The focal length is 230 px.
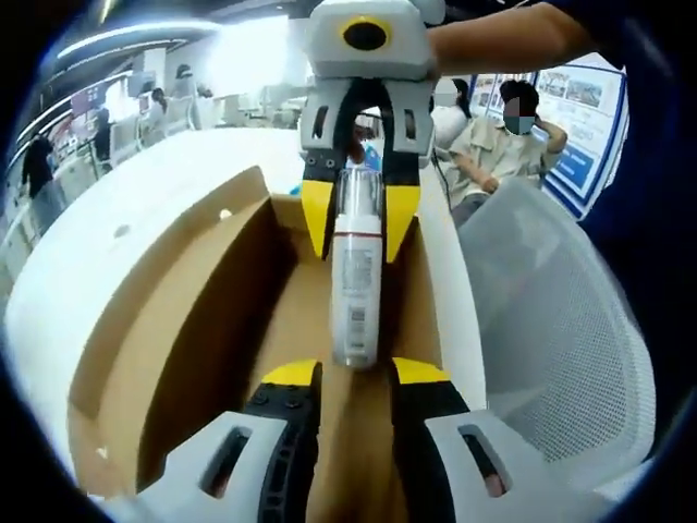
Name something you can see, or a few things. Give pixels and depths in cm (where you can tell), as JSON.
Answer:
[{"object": "white tabletop", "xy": [76, 271]}, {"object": "shoe box", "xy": [195, 316], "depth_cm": 12.0}, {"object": "white mesh chair", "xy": [554, 348]}, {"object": "white bottle", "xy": [356, 284], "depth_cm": 12.5}]

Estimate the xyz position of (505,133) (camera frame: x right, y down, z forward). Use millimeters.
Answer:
(742, -629, 842)

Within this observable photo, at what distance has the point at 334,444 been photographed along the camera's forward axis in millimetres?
138

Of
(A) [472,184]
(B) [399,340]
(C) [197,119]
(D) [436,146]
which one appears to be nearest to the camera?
(B) [399,340]

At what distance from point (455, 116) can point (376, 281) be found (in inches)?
73.31

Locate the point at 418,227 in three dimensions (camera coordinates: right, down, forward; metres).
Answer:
(0.058, -0.031, 0.211)

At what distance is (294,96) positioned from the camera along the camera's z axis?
3572 millimetres

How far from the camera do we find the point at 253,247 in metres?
0.196

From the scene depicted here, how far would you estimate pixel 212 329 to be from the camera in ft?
0.456

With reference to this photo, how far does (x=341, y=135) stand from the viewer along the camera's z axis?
0.449ft

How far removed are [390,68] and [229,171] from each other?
468 mm

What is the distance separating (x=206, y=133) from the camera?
27.96 inches

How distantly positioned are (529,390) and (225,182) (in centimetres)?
41.3

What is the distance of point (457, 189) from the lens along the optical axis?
1.016 m

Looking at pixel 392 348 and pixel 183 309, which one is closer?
pixel 183 309

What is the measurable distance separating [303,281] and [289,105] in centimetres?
253.9

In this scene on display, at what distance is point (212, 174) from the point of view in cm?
42.4

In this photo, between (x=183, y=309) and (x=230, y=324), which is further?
(x=230, y=324)
